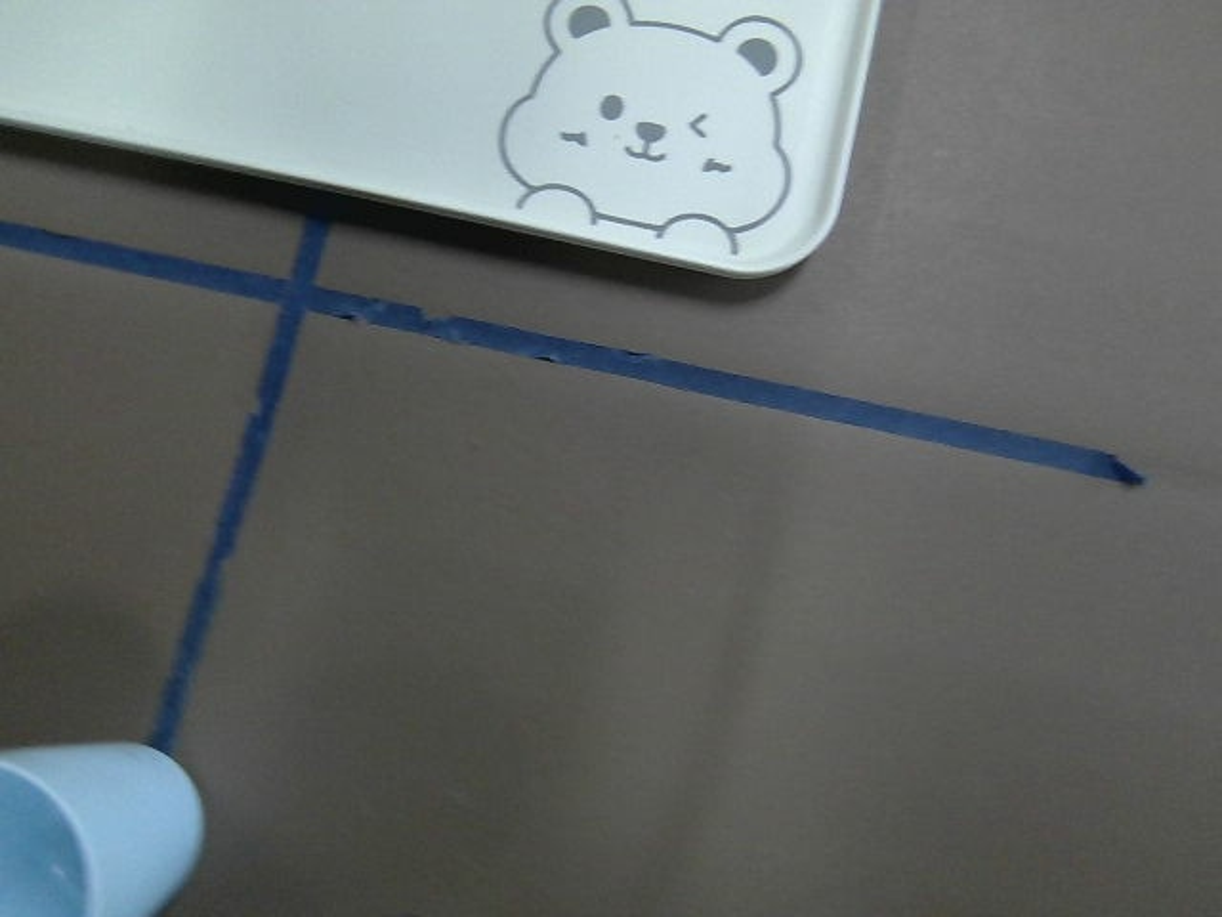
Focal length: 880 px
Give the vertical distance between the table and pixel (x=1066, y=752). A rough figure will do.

0 cm.

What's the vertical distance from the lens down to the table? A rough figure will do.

32 cm.

